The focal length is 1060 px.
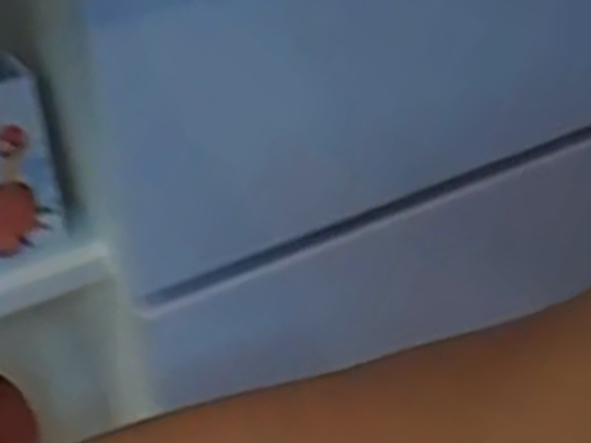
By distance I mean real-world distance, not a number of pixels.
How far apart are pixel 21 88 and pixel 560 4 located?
1.577 ft

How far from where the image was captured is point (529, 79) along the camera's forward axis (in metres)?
1.015

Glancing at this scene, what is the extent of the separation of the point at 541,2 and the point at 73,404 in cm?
53.0

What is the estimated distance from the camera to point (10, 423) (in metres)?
0.788

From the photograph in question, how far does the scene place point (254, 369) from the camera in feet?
2.660

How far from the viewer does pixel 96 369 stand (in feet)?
2.975

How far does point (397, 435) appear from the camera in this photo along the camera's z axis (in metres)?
0.305

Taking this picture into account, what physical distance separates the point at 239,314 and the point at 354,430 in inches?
18.45

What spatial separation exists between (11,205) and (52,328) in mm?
242

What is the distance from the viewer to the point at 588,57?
1.024 metres

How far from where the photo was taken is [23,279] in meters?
0.669

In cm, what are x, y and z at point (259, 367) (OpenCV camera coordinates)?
(-2.8, 11.3, 81.0)

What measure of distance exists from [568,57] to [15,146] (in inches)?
22.62

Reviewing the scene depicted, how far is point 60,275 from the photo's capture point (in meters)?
0.674

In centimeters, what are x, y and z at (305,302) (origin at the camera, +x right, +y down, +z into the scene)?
(0.7, 5.9, 76.6)

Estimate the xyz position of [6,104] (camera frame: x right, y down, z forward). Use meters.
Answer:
(-0.173, -0.070, 0.635)

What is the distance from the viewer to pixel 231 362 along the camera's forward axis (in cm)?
80.7

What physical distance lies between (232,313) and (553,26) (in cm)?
39.5
